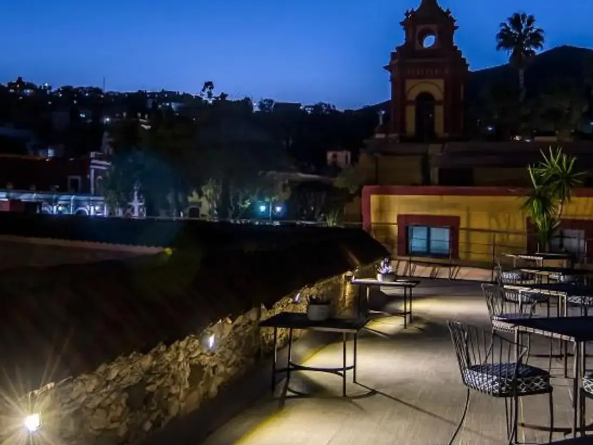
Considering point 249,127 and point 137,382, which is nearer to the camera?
point 137,382

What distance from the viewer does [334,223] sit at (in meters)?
28.4

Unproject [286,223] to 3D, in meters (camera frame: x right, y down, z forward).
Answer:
(-0.33, -0.08, 28.65)

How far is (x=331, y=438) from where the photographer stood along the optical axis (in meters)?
6.55

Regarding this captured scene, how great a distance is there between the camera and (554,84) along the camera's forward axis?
1883 inches

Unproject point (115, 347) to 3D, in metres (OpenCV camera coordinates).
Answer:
(-1.06, 0.70, 4.96)

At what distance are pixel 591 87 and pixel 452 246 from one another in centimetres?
3250

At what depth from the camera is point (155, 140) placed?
44.8 m

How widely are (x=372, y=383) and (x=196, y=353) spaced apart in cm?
238

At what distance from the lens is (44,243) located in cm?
1591

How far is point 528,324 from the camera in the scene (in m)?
6.33

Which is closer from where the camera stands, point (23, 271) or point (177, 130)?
point (23, 271)

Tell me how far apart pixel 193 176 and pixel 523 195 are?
24188mm

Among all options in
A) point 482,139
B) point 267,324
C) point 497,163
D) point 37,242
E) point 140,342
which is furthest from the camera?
point 482,139

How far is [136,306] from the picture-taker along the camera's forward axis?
571 centimetres

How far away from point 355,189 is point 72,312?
34.1m

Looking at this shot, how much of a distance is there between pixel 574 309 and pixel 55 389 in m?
9.88

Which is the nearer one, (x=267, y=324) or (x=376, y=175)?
(x=267, y=324)

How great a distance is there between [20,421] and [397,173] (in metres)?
36.1

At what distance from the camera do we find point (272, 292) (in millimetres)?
8698

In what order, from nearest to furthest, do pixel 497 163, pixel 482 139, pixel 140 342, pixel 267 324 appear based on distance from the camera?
1. pixel 140 342
2. pixel 267 324
3. pixel 497 163
4. pixel 482 139

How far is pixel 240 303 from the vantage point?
294 inches

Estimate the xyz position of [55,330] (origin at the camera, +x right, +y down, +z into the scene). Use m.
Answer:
(-1.31, 0.57, 4.62)
